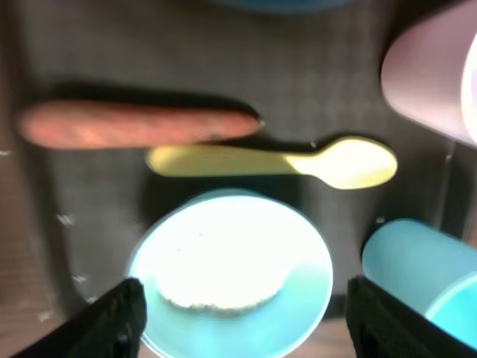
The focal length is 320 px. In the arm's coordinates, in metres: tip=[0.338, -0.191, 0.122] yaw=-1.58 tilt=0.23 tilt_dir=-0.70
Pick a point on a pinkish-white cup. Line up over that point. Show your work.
Pinkish-white cup: at (470, 71)
Where the gripper would land: (218, 202)
Error right in the picture ≈ 0.096 m
Error up in the picture ≈ 0.066 m
Picture right, in the arm's axes = (cos(yaw), sin(yaw)) = (cos(-1.58), sin(-1.58)) = (-0.009, -1.000)
Picture up, in the arm's axes = (-sin(yaw), cos(yaw)) = (1.000, -0.009)
Move = error right × picture right + error up × picture up = 0.096 × (-0.009, -1.000) + 0.066 × (1.000, -0.009) = (0.065, -0.097) m
Goal = tip + move = (0.338, -0.191) + (0.065, -0.097) = (0.403, -0.288) m
Distance to move = √(0.065² + (-0.097)²) = 0.117 m
Already lined up (within 0.02 m)? 0.117 ≥ 0.02, so no
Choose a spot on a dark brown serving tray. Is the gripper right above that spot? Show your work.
Dark brown serving tray: at (187, 53)
Where the gripper would land: (218, 202)
Error right in the picture ≈ -0.014 m
Error up in the picture ≈ 0.078 m
Picture right, in the arm's axes = (cos(yaw), sin(yaw)) = (cos(-1.58), sin(-1.58)) = (-0.009, -1.000)
Picture up, in the arm's axes = (-sin(yaw), cos(yaw)) = (1.000, -0.009)
Move = error right × picture right + error up × picture up = -0.014 × (-0.009, -1.000) + 0.078 × (1.000, -0.009) = (0.078, 0.013) m
Goal = tip + move = (0.338, -0.191) + (0.078, 0.013) = (0.416, -0.178) m
Distance to move = √(0.078² + 0.013²) = 0.079 m
Lined up (within 0.02 m)? 0.079 ≥ 0.02, so no
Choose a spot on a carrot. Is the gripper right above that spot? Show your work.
Carrot: at (62, 124)
Where the gripper would land: (218, 202)
Error right in the picture ≈ -0.079 m
Error up in the picture ≈ 0.039 m
Picture right, in the arm's axes = (cos(yaw), sin(yaw)) = (cos(-1.58), sin(-1.58)) = (-0.009, -1.000)
Picture up, in the arm's axes = (-sin(yaw), cos(yaw)) = (1.000, -0.009)
Move = error right × picture right + error up × picture up = -0.079 × (-0.009, -1.000) + 0.039 × (1.000, -0.009) = (0.040, 0.079) m
Goal = tip + move = (0.338, -0.191) + (0.040, 0.079) = (0.378, -0.112) m
Distance to move = √(0.040² + 0.079²) = 0.089 m
Lined up (within 0.02 m)? 0.089 ≥ 0.02, so no
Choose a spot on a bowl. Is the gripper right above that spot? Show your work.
Bowl: at (264, 331)
Where the gripper would land: (218, 202)
Error right in the picture ≈ 0.032 m
Error up in the picture ≈ -0.101 m
Picture right, in the arm's axes = (cos(yaw), sin(yaw)) = (cos(-1.58), sin(-1.58)) = (-0.009, -1.000)
Picture up, in the arm's axes = (-sin(yaw), cos(yaw)) = (1.000, -0.009)
Move = error right × picture right + error up × picture up = 0.032 × (-0.009, -1.000) + (-0.101) × (1.000, -0.009) = (-0.101, -0.031) m
Goal = tip + move = (0.338, -0.191) + (-0.101, -0.031) = (0.237, -0.222) m
Distance to move = √((-0.101)² + (-0.031)²) = 0.106 m
Lined up (within 0.02 m)? 0.106 ≥ 0.02, so no
